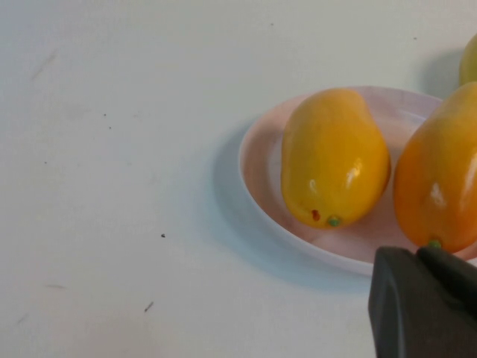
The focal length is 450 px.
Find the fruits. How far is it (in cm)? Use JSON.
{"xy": [335, 157], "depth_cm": 24.4}
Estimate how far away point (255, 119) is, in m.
0.379
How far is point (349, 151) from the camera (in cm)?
24.5
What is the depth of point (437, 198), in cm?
22.8
